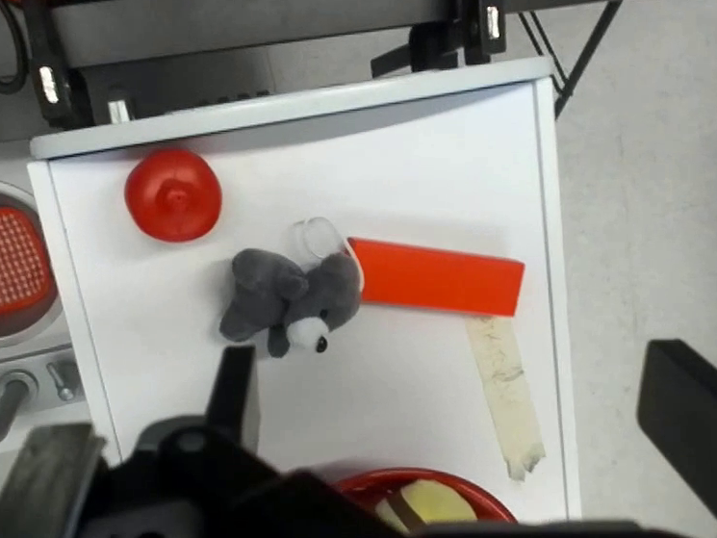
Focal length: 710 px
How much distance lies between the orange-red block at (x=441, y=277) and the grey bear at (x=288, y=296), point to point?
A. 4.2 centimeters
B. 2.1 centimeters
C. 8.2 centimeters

C

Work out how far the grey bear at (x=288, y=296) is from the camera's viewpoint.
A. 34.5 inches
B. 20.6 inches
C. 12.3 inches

C

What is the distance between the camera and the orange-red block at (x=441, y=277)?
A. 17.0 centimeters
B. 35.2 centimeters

B

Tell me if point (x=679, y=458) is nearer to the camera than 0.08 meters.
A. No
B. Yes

A

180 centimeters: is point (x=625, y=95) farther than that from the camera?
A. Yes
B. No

B

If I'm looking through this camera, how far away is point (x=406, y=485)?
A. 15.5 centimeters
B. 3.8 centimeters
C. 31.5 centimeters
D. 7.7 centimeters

C

